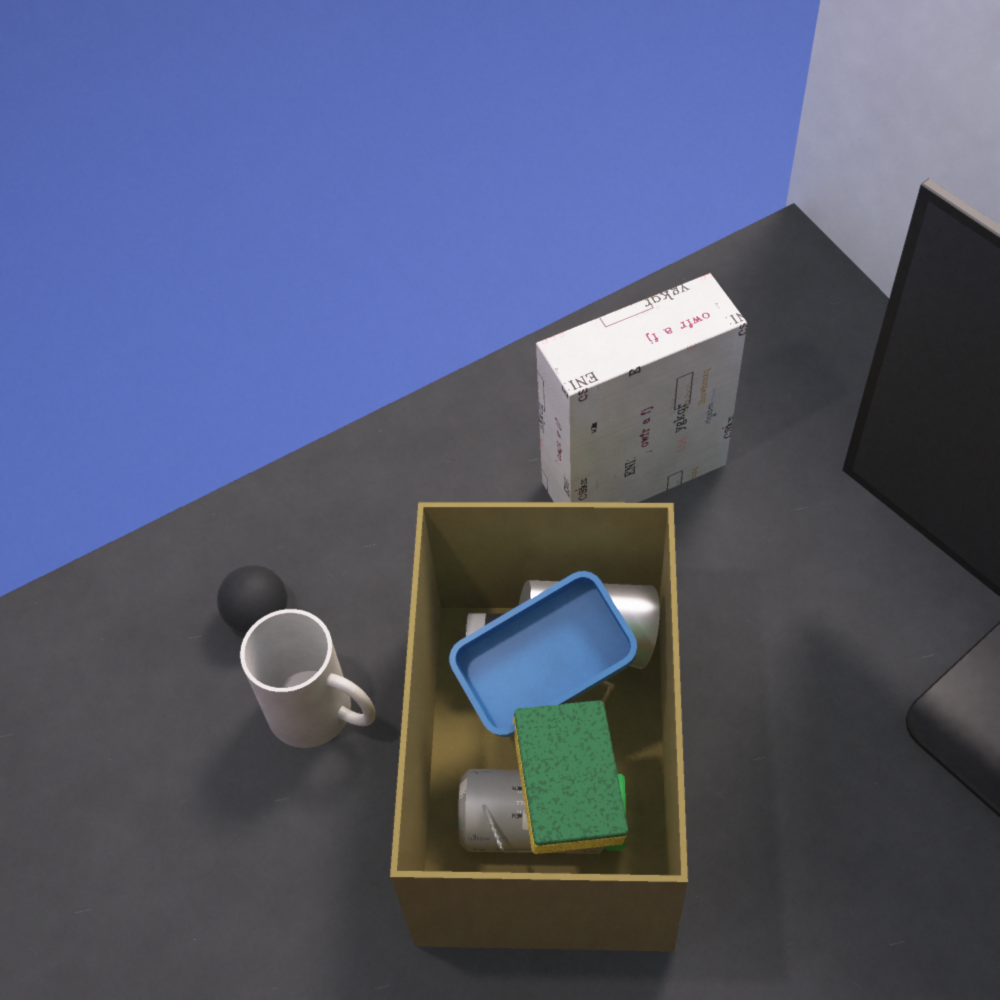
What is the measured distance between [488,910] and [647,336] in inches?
18.31

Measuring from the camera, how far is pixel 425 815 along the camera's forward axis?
1146mm

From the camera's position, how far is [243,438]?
7.654ft

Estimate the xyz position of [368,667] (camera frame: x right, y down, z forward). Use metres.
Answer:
(-0.114, 0.145, 1.243)

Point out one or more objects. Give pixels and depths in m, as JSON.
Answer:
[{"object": "sponge", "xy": [569, 777], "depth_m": 1.045}, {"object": "tray", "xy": [544, 651], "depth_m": 1.112}]

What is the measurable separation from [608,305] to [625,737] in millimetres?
470

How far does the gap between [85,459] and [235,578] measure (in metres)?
1.191

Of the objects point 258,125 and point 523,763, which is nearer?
point 523,763

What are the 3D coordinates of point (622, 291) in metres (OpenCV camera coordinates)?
(0.125, -0.212, 1.458)

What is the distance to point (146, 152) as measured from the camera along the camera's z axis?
270.3cm

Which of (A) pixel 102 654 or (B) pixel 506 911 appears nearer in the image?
(B) pixel 506 911

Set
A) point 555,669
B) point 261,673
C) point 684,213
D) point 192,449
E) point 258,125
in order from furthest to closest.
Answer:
point 258,125 → point 684,213 → point 192,449 → point 261,673 → point 555,669

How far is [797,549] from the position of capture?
1.285 metres

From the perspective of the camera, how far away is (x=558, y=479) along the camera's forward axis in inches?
50.14

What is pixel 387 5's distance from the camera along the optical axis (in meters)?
2.898

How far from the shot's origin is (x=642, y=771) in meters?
1.176

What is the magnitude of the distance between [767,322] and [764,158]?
1288 millimetres

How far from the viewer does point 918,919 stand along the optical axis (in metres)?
1.104
